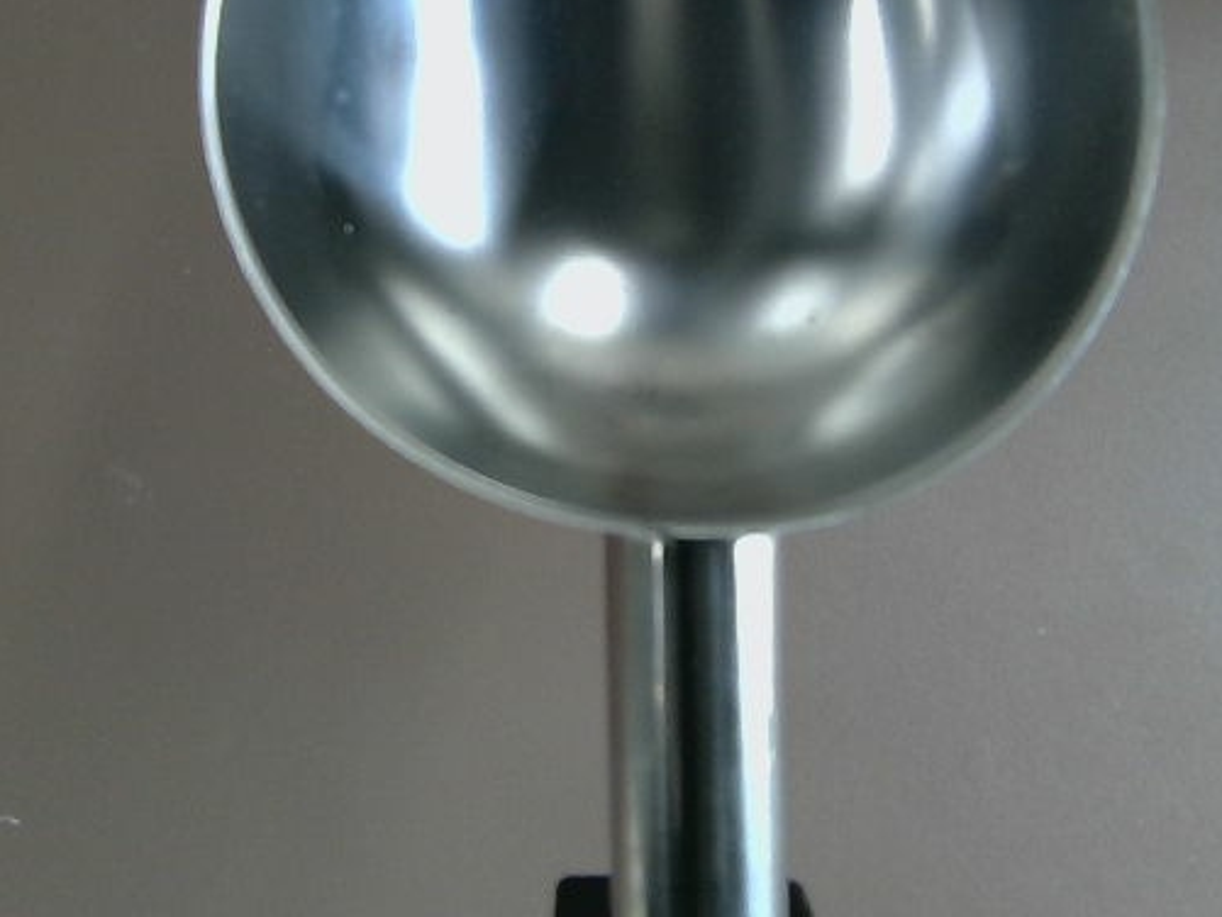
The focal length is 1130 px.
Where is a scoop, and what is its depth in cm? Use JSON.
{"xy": [681, 106], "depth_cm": 16.3}
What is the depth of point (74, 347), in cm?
27.6
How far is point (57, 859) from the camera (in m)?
0.27
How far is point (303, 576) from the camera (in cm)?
28.2
